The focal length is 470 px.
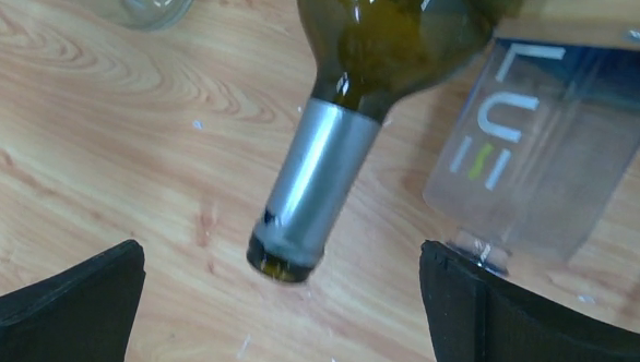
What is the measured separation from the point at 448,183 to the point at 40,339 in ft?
0.63

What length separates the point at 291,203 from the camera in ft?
0.56

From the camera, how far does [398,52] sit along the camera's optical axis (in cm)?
15.8

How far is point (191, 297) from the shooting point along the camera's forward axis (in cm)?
36.7

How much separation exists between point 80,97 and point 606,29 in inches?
15.04

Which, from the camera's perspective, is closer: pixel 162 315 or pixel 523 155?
pixel 523 155

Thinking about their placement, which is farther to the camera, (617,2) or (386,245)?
(386,245)

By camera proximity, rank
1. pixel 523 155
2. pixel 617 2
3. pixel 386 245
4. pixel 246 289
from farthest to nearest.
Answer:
pixel 246 289
pixel 386 245
pixel 523 155
pixel 617 2

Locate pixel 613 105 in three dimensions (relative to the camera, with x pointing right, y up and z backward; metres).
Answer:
(0.123, 0.032, -0.202)

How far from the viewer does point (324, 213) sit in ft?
0.57

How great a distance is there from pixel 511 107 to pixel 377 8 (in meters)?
0.10

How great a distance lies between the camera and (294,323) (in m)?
0.34

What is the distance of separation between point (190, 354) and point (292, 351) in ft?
0.28

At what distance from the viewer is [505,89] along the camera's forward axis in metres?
0.22

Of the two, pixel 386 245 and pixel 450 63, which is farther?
pixel 386 245

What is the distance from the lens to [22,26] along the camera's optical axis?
408 millimetres

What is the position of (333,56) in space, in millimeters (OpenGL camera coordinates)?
(4, 43, -163)

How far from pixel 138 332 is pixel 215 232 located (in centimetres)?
11.3

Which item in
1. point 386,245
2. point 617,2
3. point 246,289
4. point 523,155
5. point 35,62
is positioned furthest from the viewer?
point 35,62

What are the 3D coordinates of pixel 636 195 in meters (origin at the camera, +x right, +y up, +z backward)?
(0.188, -0.009, -0.286)

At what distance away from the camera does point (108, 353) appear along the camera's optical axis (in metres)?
0.12

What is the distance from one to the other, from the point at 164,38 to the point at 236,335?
24.1 centimetres

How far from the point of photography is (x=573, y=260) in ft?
0.97
